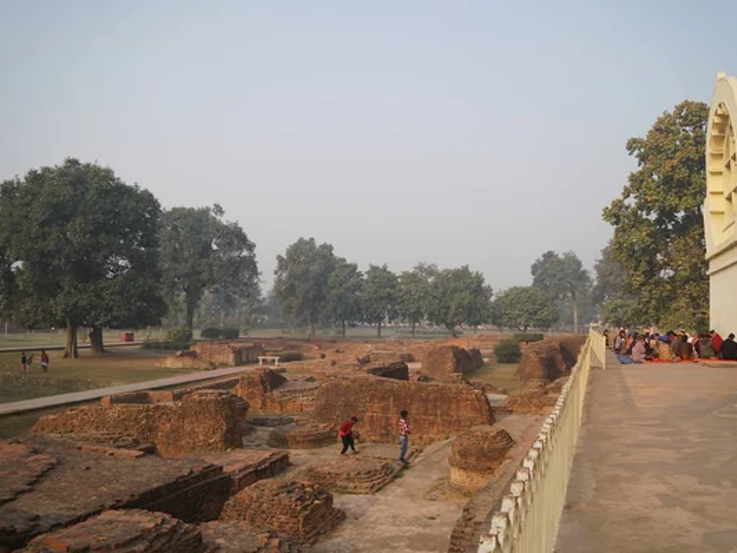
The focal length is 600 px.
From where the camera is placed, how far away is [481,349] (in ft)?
137

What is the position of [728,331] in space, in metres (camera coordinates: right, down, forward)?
(8.59, 1.31, 14.14)

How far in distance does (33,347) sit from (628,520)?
40115 millimetres

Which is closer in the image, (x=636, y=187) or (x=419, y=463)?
(x=419, y=463)

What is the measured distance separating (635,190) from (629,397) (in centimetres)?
1688

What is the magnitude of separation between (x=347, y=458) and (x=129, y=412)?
17.8 ft

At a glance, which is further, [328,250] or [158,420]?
[328,250]

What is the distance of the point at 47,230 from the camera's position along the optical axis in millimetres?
28695

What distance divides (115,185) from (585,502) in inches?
1264

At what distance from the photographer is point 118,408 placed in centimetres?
1388

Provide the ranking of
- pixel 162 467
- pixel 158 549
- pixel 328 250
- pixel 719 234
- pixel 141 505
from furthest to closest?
pixel 328 250
pixel 719 234
pixel 162 467
pixel 141 505
pixel 158 549

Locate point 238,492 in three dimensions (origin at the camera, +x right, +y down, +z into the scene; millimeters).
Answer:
(-1912, 3187, 8786)

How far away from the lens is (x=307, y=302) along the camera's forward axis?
64948 mm

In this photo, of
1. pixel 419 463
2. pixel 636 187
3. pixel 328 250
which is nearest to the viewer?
pixel 419 463

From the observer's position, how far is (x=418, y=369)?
3143cm

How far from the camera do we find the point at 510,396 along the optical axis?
18.0 metres

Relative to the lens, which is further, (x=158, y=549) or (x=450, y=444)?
(x=450, y=444)

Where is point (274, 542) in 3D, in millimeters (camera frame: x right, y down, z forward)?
(-1016, 2879, 6448)

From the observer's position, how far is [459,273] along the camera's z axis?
62995 mm

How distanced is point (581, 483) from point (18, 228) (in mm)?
30779

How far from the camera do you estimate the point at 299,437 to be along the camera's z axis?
14.2 metres

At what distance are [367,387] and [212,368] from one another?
17033 millimetres

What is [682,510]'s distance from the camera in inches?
136
